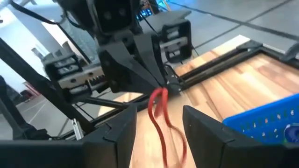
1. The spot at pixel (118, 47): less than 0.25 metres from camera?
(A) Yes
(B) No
A
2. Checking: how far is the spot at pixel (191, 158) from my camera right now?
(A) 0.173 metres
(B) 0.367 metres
B
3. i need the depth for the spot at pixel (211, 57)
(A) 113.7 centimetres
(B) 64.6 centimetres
B
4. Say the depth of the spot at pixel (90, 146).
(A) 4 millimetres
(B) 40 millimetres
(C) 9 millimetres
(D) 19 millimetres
B
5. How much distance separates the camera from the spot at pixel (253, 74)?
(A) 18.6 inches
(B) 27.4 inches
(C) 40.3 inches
A
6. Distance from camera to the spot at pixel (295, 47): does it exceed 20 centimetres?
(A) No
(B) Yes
B
